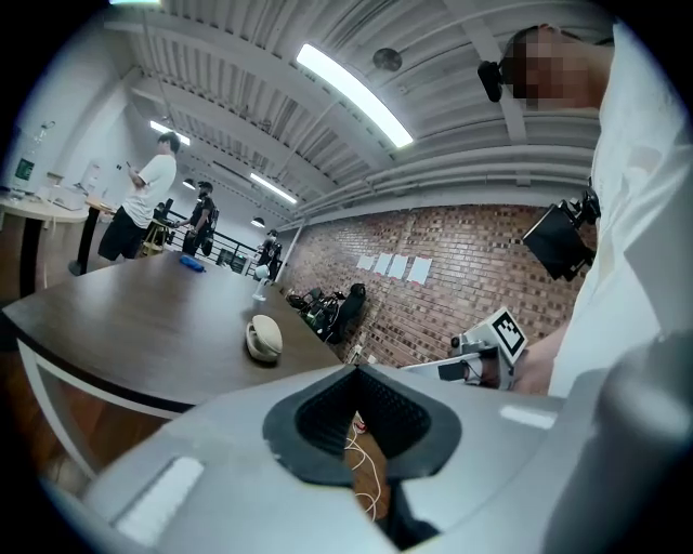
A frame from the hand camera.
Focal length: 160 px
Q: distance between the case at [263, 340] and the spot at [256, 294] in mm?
approx. 528 mm
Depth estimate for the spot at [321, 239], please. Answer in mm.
approx. 3735 mm
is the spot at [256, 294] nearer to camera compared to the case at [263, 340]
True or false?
false
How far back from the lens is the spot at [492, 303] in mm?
approx. 1078 mm
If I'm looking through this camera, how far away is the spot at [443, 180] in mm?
approx. 1529 mm
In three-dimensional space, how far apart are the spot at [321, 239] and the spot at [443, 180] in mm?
approx. 2810 mm
